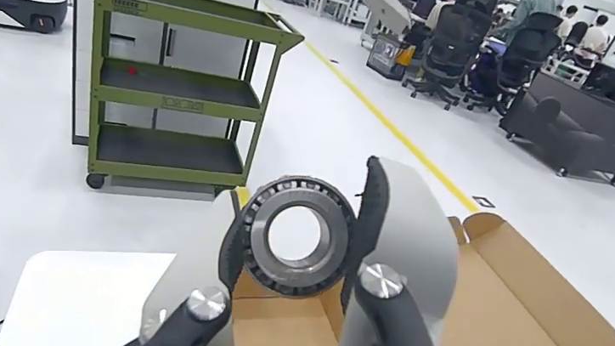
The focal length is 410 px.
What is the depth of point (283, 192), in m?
0.13
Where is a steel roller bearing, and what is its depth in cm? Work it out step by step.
Location: (306, 276)
Edge pixels: (283, 294), (306, 178)
Apparent span = sqrt((306 - 283)^2 + (294 - 178)^2) = 118 px
True span ≈ 3.8 cm
Distance = focal length * true span / apparent span = 410 * 3.8 / 118 = 13.2 cm
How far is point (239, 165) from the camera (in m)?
1.71
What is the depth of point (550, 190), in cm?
255.2
